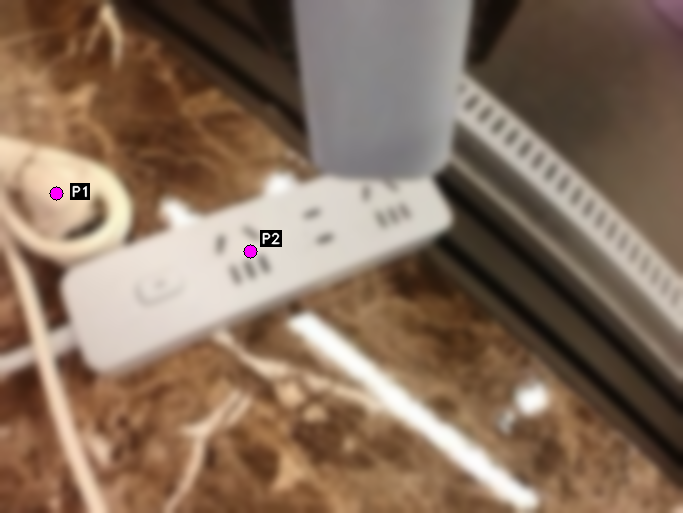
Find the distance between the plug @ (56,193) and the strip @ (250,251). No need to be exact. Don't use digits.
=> eight centimetres
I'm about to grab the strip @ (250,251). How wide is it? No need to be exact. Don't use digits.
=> five centimetres
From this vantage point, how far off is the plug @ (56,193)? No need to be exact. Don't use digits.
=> seventeen centimetres
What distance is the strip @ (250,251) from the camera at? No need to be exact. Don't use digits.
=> twenty-one centimetres
